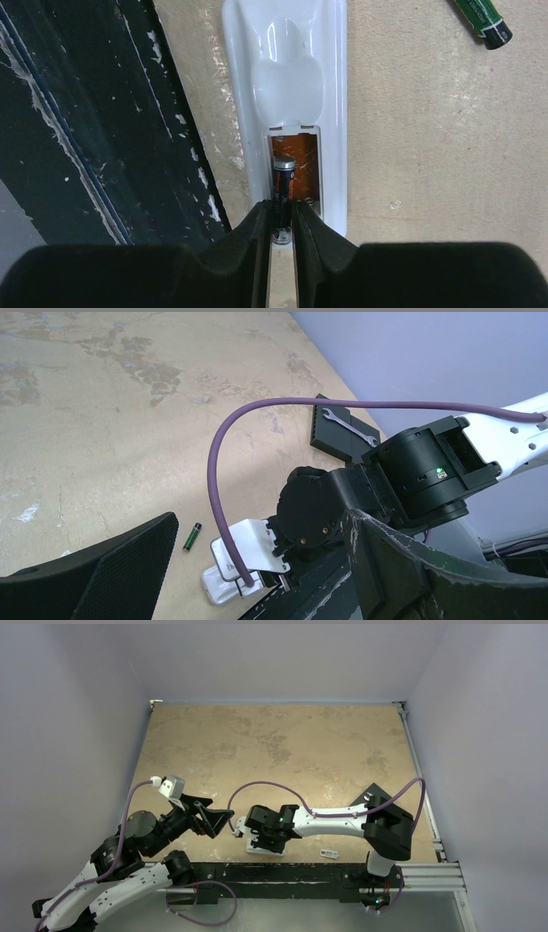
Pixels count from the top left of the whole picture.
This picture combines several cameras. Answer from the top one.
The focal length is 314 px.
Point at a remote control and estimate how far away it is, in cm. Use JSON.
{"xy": [285, 56], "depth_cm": 12.0}
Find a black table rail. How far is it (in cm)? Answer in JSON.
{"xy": [83, 107], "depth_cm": 15.3}
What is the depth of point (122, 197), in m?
0.176
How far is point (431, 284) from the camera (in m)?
0.031
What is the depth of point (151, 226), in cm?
18.6
